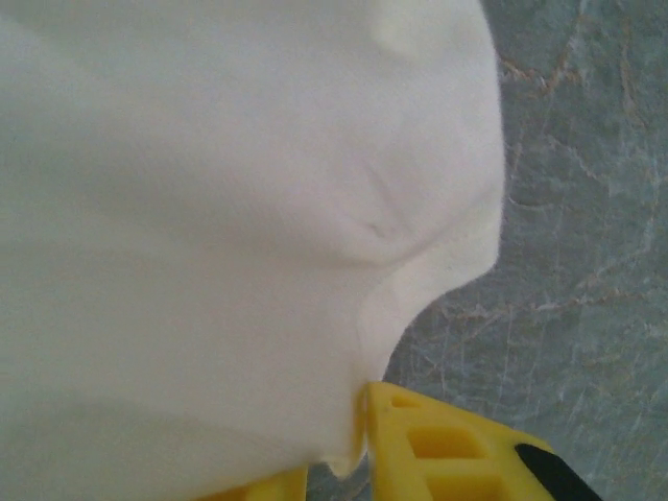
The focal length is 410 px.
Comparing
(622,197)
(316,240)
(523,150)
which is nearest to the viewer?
(316,240)

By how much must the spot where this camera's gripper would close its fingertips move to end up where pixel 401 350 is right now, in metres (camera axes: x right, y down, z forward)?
(0.017, -0.007, 0.016)

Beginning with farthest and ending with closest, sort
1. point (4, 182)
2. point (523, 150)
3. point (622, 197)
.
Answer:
point (622, 197) → point (523, 150) → point (4, 182)

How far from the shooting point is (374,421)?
0.07m

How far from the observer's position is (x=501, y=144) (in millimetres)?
104

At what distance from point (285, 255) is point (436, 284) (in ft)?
0.15

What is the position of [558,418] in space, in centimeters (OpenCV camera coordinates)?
(8.1, 6.3, 14.9)

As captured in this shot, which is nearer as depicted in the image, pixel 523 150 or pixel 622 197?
pixel 523 150

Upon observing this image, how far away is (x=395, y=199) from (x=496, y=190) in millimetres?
33

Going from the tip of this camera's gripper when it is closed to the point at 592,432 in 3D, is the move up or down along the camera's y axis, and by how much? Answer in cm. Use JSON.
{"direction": "down", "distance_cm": 3.9}

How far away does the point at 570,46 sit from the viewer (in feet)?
0.34

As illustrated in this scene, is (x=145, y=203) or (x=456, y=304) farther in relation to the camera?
(x=456, y=304)

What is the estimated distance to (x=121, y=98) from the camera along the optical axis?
66 mm

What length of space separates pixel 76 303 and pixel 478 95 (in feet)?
0.31

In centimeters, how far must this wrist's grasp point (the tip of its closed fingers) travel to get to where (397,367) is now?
2.4

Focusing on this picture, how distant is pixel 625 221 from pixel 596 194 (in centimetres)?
2.0

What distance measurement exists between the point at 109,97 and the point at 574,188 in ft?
0.39

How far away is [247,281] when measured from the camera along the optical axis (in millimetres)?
80

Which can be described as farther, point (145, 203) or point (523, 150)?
point (523, 150)

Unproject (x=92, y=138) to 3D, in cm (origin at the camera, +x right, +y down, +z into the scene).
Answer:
(-3.9, -1.7, 6.4)

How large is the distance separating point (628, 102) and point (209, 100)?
0.12 meters

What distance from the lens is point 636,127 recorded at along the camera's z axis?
0.404 feet

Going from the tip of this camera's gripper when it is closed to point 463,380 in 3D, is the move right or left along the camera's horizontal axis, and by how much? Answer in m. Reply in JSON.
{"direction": "right", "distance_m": 0.038}

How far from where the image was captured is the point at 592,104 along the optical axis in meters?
0.11

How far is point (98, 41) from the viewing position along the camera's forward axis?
0.209 feet

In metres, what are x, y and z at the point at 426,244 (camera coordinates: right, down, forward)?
(0.021, -0.001, 0.099)

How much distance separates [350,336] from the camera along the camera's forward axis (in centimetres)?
9.3
